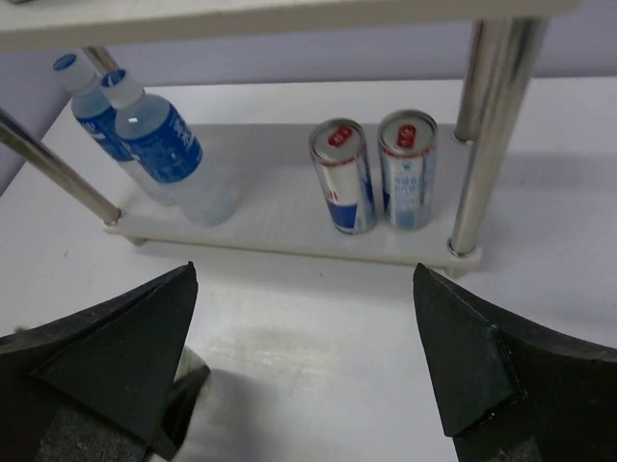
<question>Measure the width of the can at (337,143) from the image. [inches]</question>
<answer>~1.9 inches</answer>
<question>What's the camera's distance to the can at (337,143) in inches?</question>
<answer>~13.3 inches</answer>
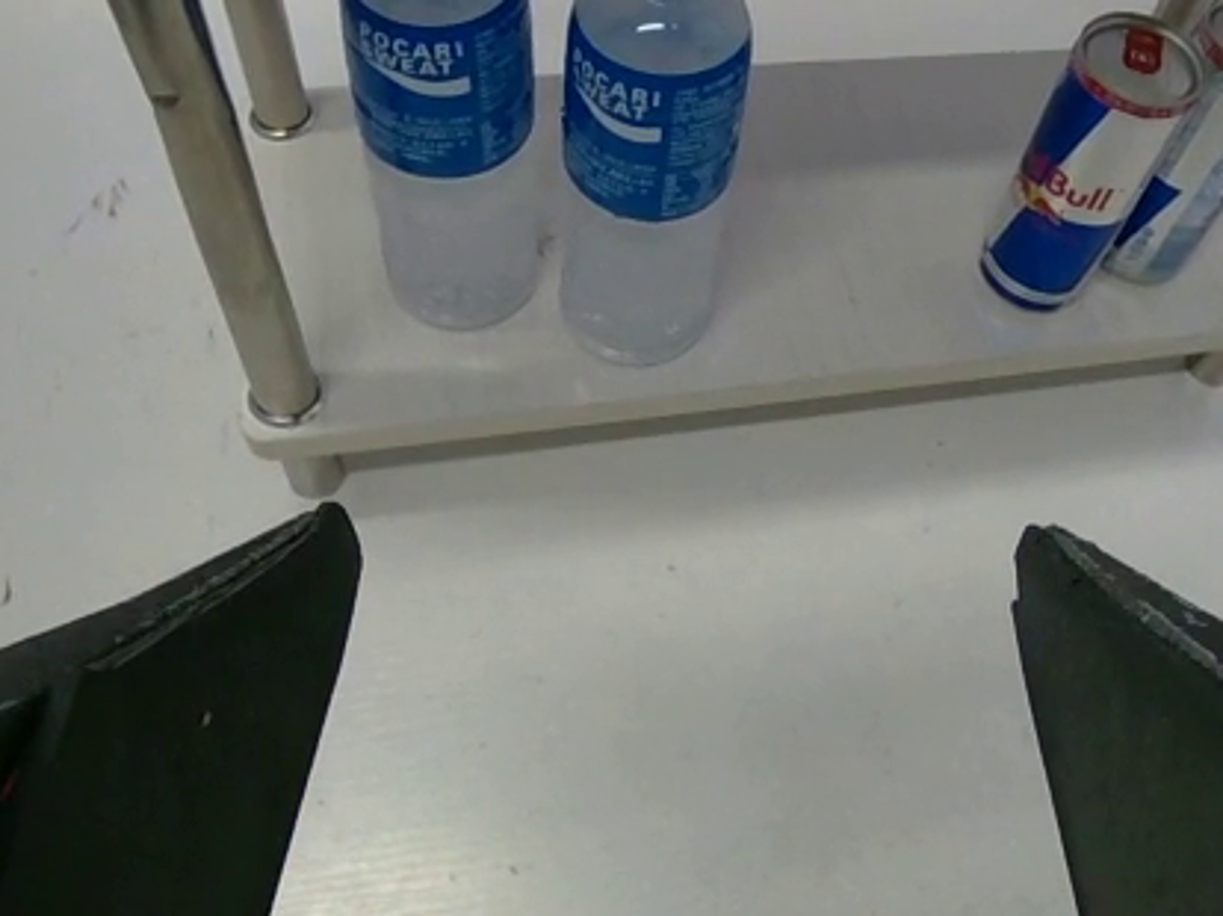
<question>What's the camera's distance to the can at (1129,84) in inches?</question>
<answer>~17.2 inches</answer>
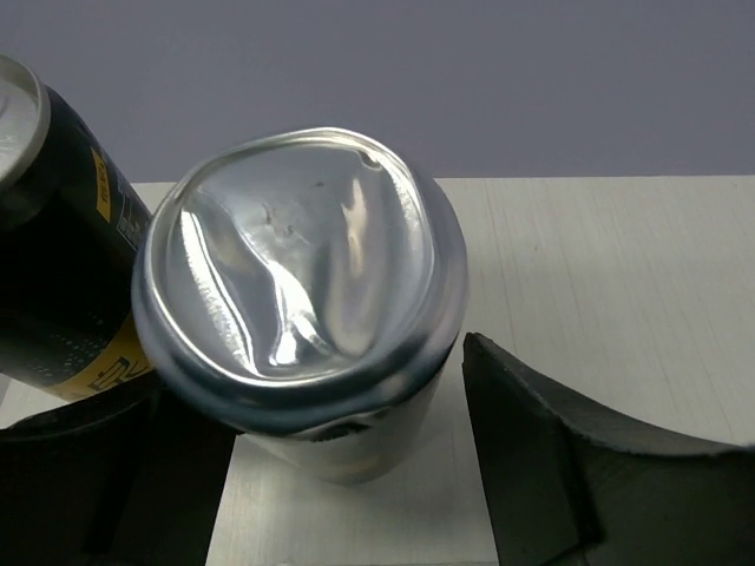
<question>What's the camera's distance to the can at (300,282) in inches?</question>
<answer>~3.6 inches</answer>
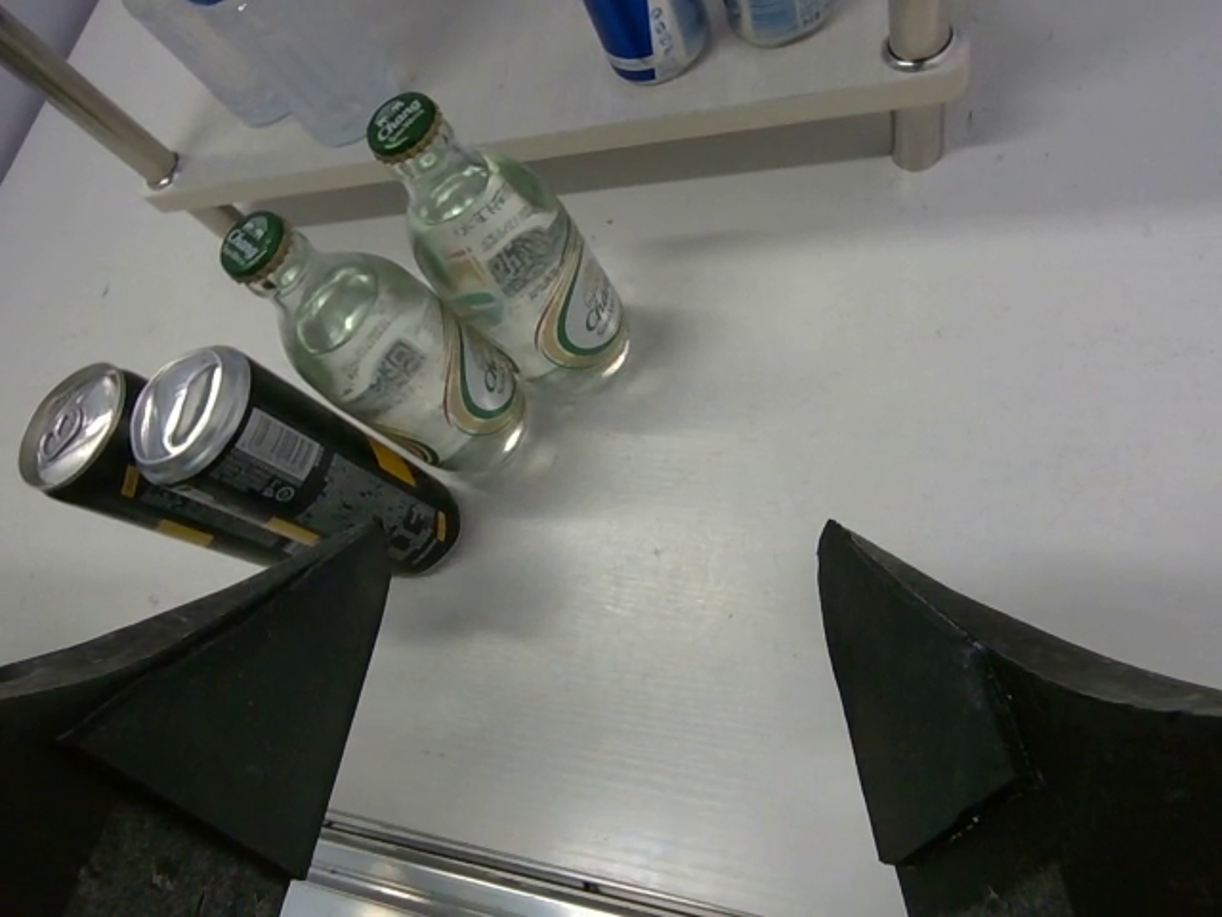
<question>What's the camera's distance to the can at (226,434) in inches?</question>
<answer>~10.2 inches</answer>
